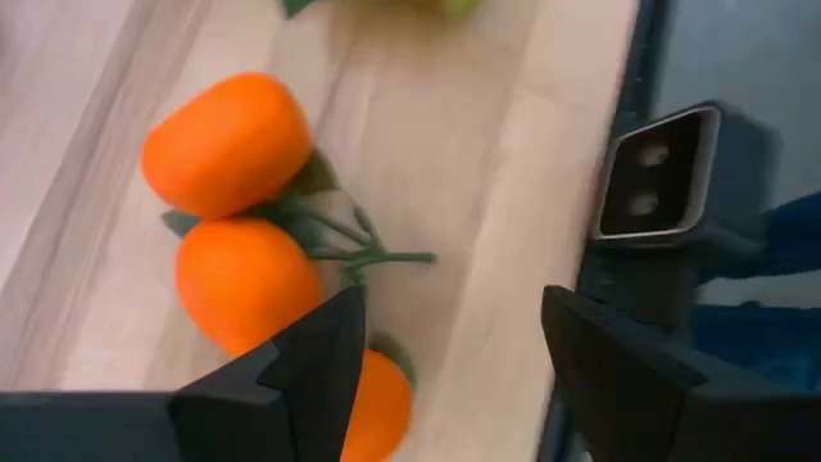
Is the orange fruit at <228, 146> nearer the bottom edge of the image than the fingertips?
No
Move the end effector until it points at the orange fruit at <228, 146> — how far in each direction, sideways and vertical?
Left by 5.3 cm; up by 4.2 cm
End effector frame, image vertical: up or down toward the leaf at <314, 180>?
Up
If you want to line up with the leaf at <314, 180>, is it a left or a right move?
Left
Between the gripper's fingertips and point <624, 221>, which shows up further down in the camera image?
The gripper's fingertips
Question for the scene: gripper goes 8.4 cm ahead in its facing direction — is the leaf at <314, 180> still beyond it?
No
